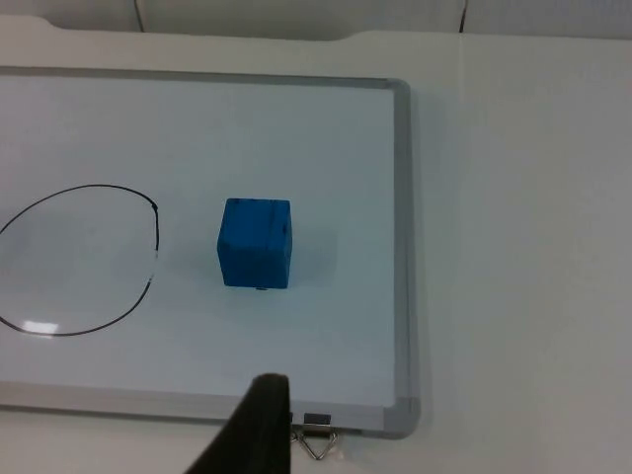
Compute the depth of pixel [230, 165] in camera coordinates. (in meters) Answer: 0.568 m
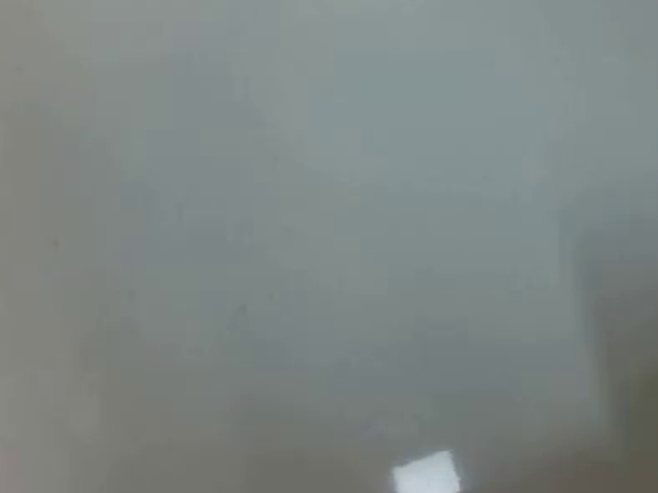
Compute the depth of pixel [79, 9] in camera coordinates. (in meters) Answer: 0.139 m
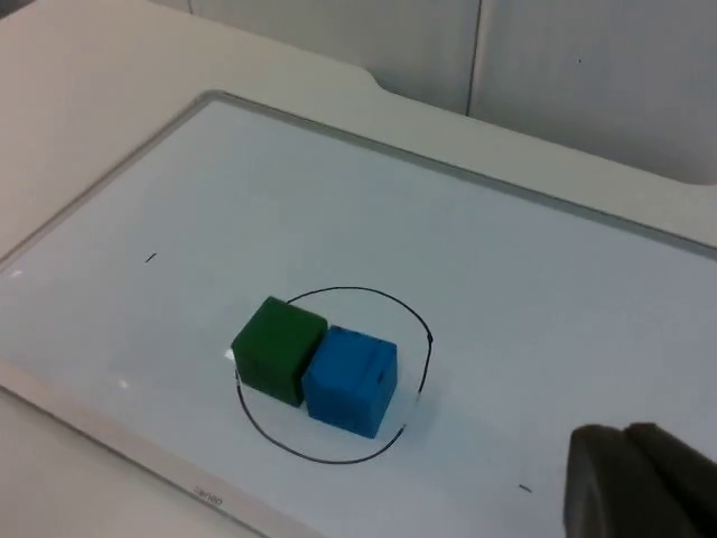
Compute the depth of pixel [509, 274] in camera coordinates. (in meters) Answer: 0.575 m
